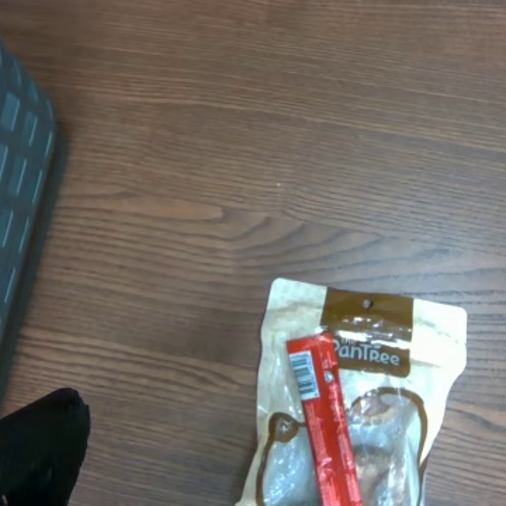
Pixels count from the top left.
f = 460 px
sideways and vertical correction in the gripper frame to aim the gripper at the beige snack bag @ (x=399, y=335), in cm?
right: 5.9 centimeters, then down: 13.5 centimeters
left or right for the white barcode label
left
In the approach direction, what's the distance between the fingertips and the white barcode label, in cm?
19.0 centimeters
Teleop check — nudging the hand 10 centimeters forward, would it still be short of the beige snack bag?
yes
